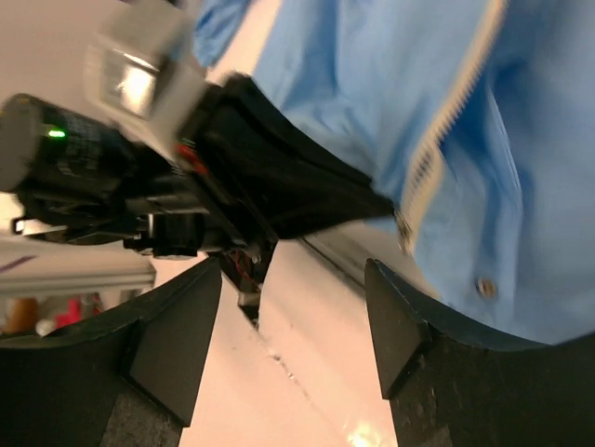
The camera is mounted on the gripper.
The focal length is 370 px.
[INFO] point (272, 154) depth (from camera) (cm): 21.7
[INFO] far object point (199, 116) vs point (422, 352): point (199, 116)
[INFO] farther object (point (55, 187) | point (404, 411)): point (55, 187)
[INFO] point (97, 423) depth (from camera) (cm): 6.7
